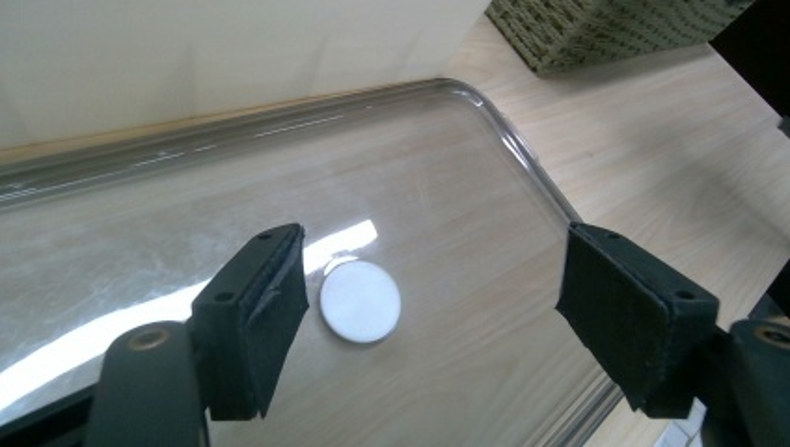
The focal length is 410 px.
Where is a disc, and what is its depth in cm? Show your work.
Position in the image: (360, 300)
Opposite edges: (360, 261), (360, 341)
Apparent size = 341 - 261 = 80 px
Actual size: about 3.4 cm
Depth = focal length * actual size / apparent size = 410 * 3.4 / 80 = 17.4 cm
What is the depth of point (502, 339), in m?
0.192
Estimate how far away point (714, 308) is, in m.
0.065
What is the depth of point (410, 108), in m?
0.245
